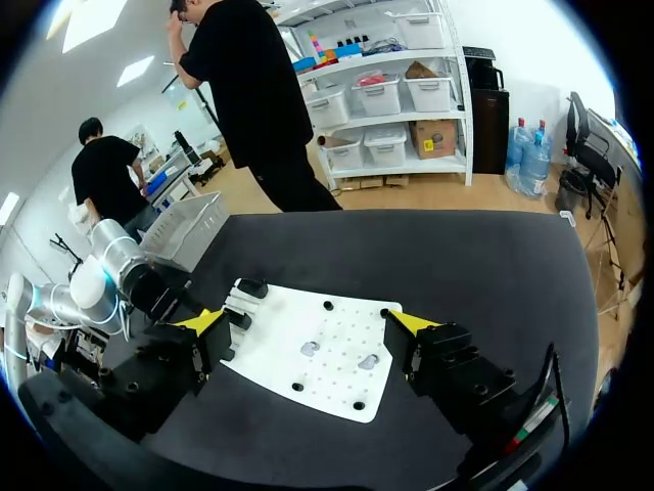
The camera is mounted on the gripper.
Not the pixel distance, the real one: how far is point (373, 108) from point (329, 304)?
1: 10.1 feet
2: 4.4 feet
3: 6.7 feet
2
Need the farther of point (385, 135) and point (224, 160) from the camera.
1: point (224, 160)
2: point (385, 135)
1
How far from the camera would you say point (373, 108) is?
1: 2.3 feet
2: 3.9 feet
2
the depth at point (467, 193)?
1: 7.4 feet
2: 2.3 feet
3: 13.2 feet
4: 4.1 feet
4
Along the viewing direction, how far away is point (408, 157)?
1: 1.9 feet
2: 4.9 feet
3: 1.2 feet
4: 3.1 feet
2
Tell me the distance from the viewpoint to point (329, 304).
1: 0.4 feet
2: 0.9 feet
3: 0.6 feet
2
